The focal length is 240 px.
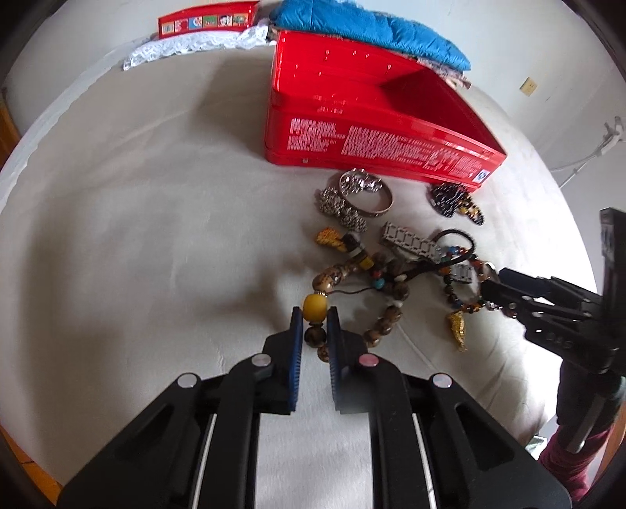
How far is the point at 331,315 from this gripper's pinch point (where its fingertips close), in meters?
0.024

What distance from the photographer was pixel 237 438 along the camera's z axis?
4.2cm

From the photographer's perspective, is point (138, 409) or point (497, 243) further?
point (497, 243)

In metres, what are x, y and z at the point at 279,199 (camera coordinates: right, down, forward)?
(-0.026, -0.044, 0.175)

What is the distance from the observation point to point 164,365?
0.112 meters

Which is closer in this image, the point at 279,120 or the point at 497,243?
the point at 279,120

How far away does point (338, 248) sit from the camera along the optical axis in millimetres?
165

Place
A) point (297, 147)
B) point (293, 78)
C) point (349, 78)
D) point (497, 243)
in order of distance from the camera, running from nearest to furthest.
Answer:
1. point (297, 147)
2. point (497, 243)
3. point (293, 78)
4. point (349, 78)

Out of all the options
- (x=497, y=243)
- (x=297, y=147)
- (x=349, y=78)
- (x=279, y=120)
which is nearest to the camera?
(x=279, y=120)

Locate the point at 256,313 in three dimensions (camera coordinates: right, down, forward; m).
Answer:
(-0.034, 0.033, 0.138)

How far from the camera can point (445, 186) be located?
0.215 metres

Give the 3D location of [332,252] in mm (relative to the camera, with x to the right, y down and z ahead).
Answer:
(13, -4, 166)

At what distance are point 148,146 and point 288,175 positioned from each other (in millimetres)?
148

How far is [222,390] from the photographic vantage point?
0.058m

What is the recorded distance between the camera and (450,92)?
24.7cm

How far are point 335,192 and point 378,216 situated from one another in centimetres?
4.0

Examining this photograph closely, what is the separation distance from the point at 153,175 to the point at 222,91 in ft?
0.505

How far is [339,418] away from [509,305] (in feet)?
0.511

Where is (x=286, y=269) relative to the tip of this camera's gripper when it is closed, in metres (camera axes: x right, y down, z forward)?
(-0.018, -0.027, 0.023)

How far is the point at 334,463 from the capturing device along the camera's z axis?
0.107 metres

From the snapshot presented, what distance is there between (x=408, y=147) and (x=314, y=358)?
17.8cm

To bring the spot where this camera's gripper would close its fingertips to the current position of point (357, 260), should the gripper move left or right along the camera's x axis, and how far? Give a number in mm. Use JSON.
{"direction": "right", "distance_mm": 29}

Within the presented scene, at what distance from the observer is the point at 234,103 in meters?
0.219

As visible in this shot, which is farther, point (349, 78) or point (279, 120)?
point (349, 78)

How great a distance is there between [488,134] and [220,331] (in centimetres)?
33.4

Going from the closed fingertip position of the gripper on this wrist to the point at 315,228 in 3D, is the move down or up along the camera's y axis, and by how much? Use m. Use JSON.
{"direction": "up", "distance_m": 0.056}

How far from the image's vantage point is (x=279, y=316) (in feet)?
0.461
